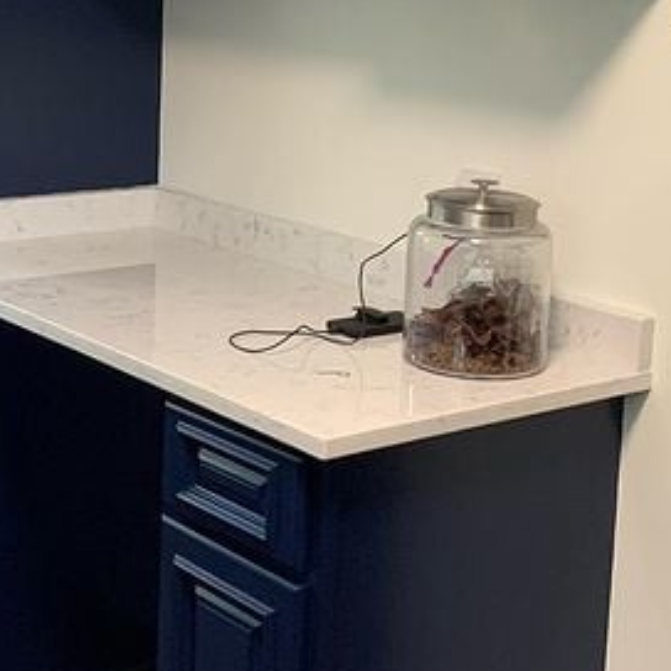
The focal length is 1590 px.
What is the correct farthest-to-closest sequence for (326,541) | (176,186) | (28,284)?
(176,186), (28,284), (326,541)

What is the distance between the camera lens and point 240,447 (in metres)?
2.33

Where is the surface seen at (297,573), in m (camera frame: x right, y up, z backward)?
(-0.06, -0.33, -2.28)

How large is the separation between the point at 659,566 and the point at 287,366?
68cm

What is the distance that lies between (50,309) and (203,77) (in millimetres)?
823

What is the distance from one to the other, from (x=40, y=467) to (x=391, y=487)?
1.10 meters

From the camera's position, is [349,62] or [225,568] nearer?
[225,568]

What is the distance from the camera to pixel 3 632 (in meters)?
3.20

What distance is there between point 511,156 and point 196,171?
94 centimetres

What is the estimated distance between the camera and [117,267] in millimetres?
3137

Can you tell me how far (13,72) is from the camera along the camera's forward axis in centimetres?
321

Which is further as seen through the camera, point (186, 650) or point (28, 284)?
point (28, 284)

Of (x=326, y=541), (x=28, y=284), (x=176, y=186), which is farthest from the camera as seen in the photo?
(x=176, y=186)

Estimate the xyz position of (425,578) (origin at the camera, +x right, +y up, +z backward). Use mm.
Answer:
(129, -352, -2392)

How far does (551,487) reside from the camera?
2.54 metres

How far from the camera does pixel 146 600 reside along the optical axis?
3420 mm

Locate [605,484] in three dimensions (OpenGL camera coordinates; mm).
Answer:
(430, -235, -2627)

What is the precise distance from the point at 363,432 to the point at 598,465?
580 millimetres

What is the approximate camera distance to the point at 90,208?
343cm

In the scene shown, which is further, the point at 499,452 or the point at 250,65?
the point at 250,65

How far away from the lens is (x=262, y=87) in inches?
127

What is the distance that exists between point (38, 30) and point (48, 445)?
850 millimetres

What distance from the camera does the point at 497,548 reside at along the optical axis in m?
2.47
